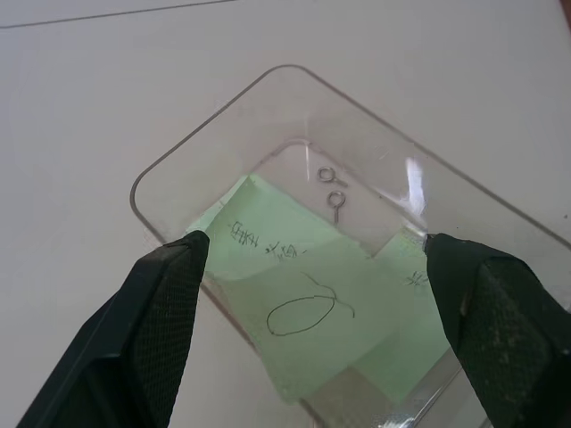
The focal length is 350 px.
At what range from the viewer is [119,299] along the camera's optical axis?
0.063m

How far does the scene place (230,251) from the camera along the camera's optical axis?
0.629ft

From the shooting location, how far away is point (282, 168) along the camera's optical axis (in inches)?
8.54

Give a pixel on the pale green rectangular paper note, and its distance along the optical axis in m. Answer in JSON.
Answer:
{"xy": [312, 321], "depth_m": 0.164}

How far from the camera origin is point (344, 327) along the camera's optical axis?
16.0 centimetres

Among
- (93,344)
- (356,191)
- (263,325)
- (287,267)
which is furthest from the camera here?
(356,191)

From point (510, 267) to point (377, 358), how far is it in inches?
3.80

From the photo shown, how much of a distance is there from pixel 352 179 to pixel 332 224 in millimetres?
30

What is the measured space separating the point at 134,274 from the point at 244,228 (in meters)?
0.131

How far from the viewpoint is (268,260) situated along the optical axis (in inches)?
7.42

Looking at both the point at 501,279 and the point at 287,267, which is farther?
the point at 287,267

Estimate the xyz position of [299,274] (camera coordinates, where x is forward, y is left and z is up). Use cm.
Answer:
(18.2, -0.7, -3.0)

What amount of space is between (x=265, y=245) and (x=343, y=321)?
0.191ft

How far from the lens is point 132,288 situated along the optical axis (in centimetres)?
6.6

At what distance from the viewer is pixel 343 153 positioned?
0.215 metres

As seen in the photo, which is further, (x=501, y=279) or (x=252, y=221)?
(x=252, y=221)

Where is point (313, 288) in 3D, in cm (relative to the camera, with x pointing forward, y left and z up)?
(17.6, -1.4, -3.6)

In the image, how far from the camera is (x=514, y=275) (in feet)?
0.219
